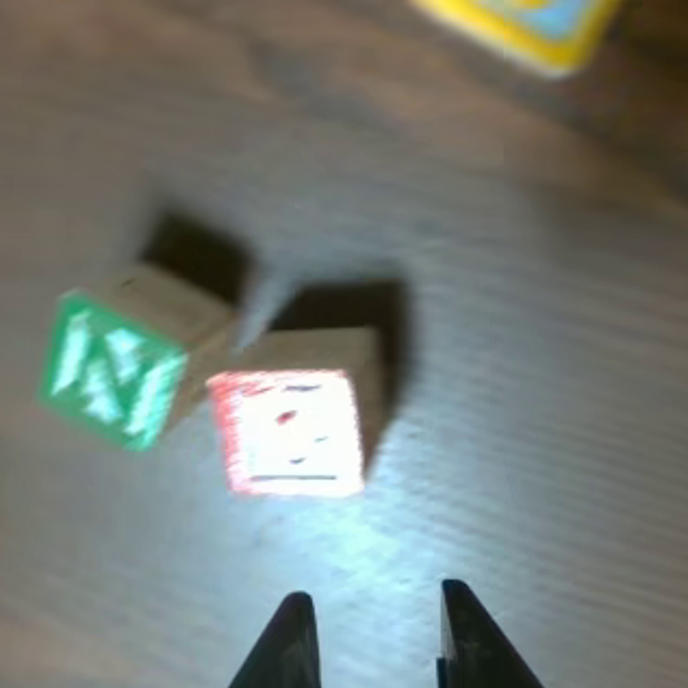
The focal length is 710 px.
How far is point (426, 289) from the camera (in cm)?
16.4
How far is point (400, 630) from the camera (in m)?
0.201
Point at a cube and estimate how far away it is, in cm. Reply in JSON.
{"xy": [139, 337], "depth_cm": 15.1}
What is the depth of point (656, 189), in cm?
14.6
